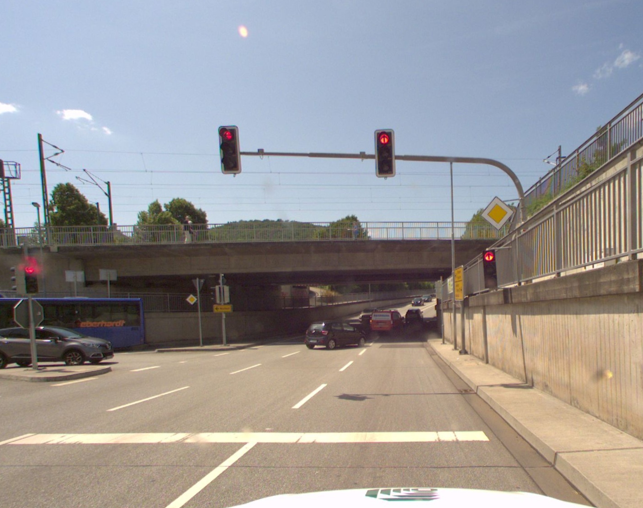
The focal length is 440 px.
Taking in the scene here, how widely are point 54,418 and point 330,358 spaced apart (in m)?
11.0

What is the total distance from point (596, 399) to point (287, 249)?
25.9 metres

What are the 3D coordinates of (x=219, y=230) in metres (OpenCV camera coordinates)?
(-6.10, -1.27, 29.67)

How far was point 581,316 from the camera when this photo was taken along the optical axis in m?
5.73

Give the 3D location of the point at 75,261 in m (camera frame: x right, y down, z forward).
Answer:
(-15.48, 0.73, 31.86)

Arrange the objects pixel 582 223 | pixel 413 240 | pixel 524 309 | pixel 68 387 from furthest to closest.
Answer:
pixel 413 240 → pixel 68 387 → pixel 524 309 → pixel 582 223

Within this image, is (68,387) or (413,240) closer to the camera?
(68,387)

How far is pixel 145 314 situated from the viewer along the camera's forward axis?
1054 inches

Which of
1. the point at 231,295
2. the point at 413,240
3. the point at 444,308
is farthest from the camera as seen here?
the point at 231,295

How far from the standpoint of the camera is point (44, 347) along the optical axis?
710 inches

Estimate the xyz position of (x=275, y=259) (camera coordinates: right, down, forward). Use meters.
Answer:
(-2.94, 0.52, 31.99)

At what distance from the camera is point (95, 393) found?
10.4 metres

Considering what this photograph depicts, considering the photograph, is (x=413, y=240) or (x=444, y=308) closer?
(x=444, y=308)

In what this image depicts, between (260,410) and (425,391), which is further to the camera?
(425,391)

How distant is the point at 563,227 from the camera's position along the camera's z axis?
6.73m

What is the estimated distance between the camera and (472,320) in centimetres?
1547

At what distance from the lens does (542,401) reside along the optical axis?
21.6ft

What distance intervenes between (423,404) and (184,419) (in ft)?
13.0

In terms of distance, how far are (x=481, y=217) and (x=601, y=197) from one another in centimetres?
460

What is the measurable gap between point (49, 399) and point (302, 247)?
2067 centimetres

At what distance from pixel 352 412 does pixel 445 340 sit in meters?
19.2

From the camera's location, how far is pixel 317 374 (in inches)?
491

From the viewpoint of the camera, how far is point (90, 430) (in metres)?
6.62
